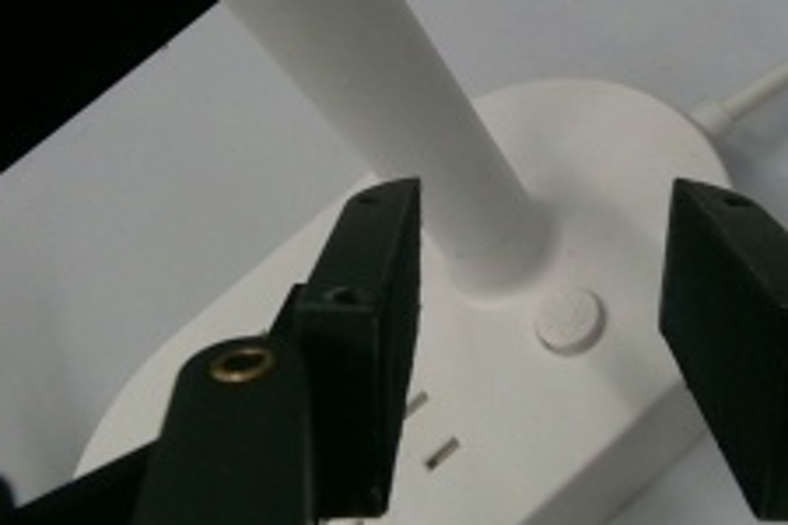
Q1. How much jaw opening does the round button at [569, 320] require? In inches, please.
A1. 0.5 inches

